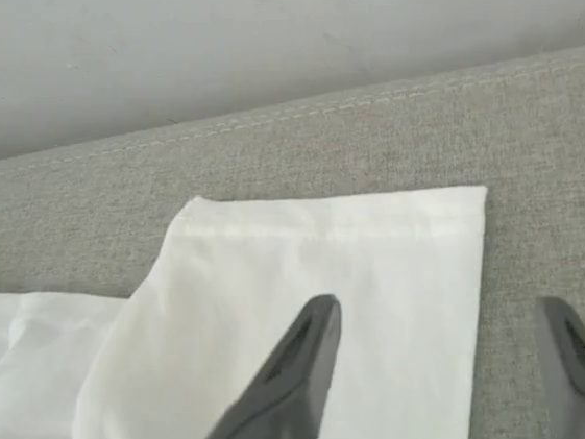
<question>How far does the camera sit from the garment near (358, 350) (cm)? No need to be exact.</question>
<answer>approx. 16 centimeters</answer>
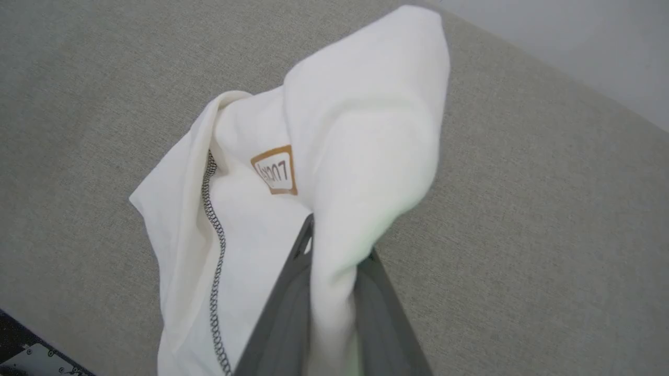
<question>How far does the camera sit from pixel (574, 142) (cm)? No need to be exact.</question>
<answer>approx. 25 centimeters</answer>
